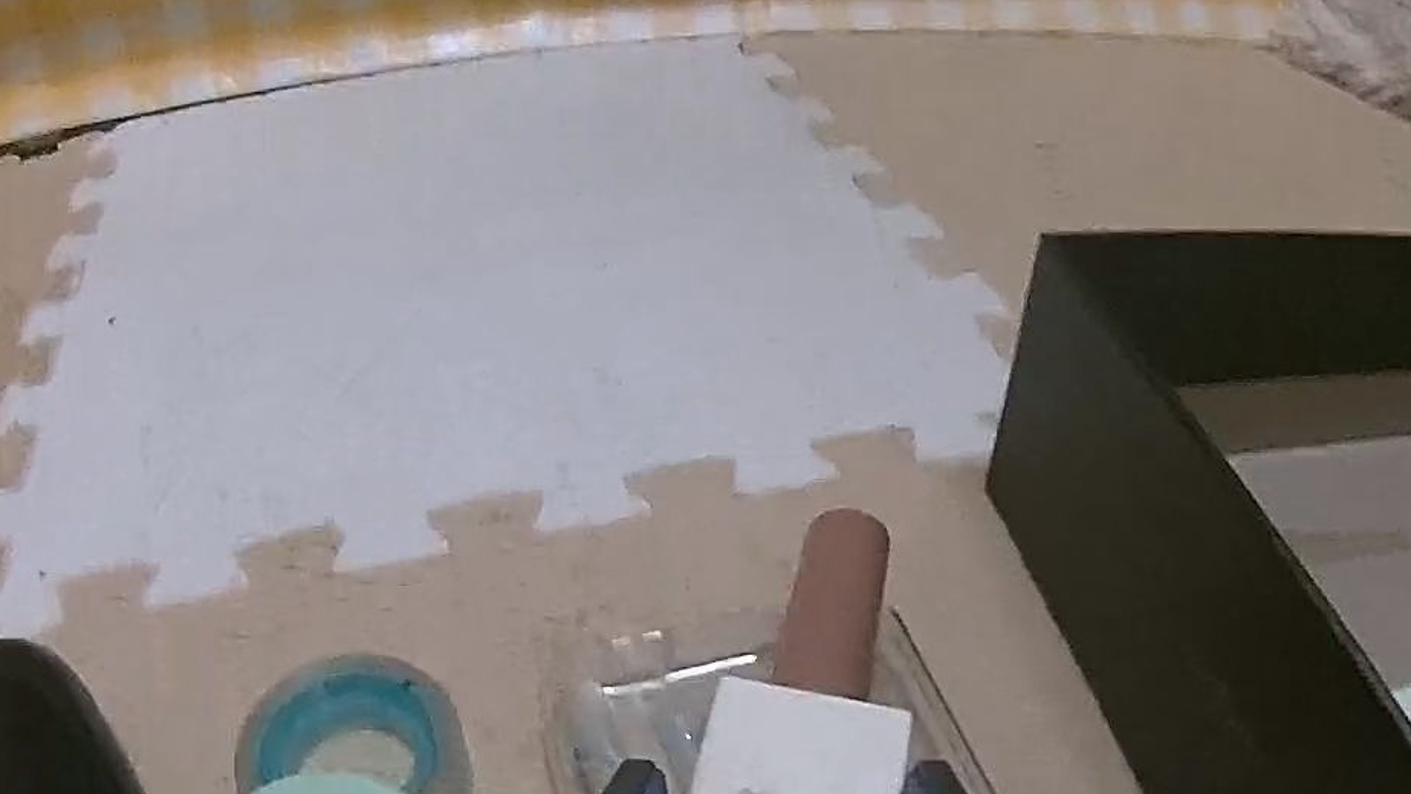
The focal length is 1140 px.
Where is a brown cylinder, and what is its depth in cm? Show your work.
Pixel: (835, 597)
Edge pixels: (789, 594), (880, 607)
Size in pixels = sqrt((880 - 789)^2 + (607 - 594)^2) = 92 px
Actual size ≈ 1.5 cm
Distance from the camera = focal length * actual size / size in pixels = 1140 * 1.5 / 92 = 18.6 cm
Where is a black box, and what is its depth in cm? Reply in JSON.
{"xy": [1243, 701], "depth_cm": 17.4}
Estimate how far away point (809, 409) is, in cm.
29.1
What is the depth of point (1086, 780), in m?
0.212
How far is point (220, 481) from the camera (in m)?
0.256
